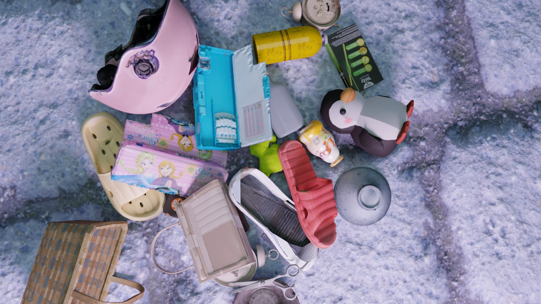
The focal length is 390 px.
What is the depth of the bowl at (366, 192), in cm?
86.9
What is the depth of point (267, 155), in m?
0.851
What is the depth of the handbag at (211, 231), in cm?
78.2
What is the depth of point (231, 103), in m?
0.794
